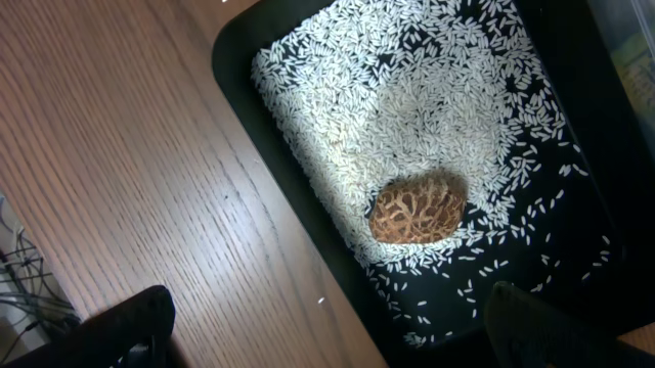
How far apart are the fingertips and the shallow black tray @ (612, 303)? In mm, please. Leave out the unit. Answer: 235
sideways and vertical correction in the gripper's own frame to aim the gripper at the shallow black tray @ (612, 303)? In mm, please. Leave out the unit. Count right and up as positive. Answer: [192, -98]
